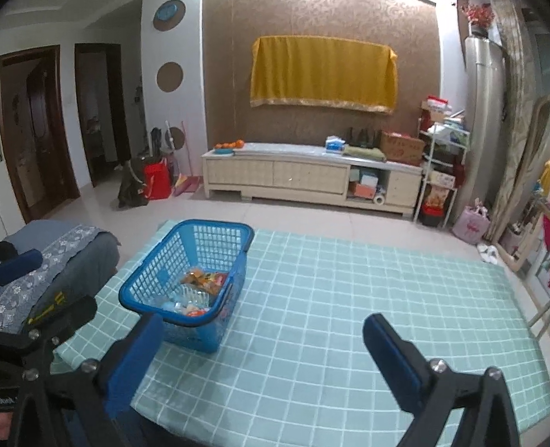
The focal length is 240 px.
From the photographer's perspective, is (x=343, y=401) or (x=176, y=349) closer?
(x=343, y=401)

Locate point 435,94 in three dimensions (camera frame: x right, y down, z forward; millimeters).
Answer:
(1356, -1125, 1470)

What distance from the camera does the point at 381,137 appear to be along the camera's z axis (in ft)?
5.496

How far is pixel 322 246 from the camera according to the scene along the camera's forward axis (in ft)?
2.132

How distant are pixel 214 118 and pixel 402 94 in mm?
1644

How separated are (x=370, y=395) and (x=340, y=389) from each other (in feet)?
0.174

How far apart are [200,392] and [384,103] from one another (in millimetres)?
2038

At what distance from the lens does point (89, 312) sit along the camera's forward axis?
0.318 feet

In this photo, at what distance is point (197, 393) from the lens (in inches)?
11.42

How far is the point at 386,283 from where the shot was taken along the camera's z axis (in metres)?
0.522

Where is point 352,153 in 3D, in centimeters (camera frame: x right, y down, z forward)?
(55.8, -51.2, 162.9)

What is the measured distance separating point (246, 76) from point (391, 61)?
1185mm

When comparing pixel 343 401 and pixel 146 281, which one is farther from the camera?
pixel 146 281

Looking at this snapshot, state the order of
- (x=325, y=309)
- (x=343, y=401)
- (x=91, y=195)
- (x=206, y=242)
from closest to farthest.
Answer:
(x=343, y=401)
(x=325, y=309)
(x=206, y=242)
(x=91, y=195)

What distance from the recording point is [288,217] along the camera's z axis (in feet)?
5.539

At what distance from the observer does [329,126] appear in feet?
6.078

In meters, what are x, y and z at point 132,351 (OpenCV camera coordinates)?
(-0.055, 0.048, 0.070)

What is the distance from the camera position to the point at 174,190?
81.42 inches

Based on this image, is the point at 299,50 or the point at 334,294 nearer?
the point at 334,294

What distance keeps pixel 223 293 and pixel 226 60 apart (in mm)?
2070

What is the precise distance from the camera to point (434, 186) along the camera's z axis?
4.951 ft

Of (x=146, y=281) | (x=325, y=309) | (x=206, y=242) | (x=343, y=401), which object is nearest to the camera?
(x=343, y=401)

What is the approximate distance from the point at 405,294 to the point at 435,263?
198 mm
